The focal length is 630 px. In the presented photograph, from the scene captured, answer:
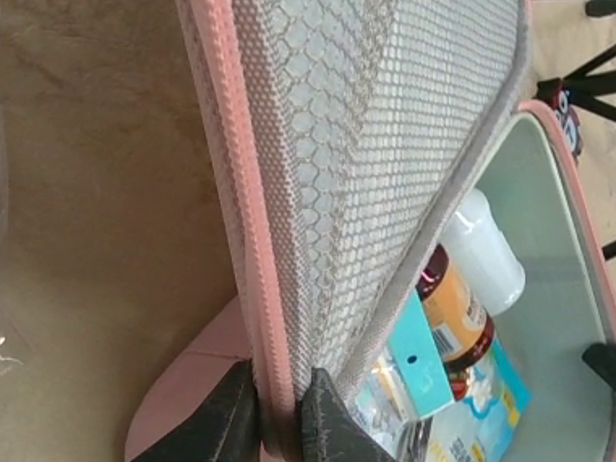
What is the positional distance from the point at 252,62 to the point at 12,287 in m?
0.132

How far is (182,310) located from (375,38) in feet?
0.454

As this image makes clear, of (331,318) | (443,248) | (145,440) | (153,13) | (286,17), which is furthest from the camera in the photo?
(443,248)

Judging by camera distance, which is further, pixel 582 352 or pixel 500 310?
pixel 582 352

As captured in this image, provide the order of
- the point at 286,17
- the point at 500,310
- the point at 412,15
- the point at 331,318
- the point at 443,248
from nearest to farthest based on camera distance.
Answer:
1. the point at 286,17
2. the point at 331,318
3. the point at 412,15
4. the point at 443,248
5. the point at 500,310

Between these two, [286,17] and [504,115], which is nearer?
[286,17]

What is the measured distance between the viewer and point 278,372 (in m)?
0.122

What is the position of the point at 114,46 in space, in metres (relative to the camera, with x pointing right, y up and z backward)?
(-0.070, 0.067, -0.234)

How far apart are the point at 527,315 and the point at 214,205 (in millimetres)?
228

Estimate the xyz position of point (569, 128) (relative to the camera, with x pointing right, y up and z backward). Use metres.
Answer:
(0.212, 0.082, -0.515)

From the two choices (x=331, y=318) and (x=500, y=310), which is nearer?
(x=331, y=318)

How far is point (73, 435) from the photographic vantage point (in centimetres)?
20.9

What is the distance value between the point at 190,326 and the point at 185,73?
0.100 metres

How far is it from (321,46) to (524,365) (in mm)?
336

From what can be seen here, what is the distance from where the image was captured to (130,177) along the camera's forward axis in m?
0.234

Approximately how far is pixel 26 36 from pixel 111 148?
1.74 inches

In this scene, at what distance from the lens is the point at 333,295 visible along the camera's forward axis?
0.142 m

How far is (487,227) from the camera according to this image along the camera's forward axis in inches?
12.91

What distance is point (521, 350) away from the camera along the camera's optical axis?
15.93 inches

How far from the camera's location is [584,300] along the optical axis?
1.223 ft

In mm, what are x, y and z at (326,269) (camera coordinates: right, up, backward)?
(4, -9, -136)

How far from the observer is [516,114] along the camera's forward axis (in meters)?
0.301

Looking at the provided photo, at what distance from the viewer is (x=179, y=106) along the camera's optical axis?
0.253 meters
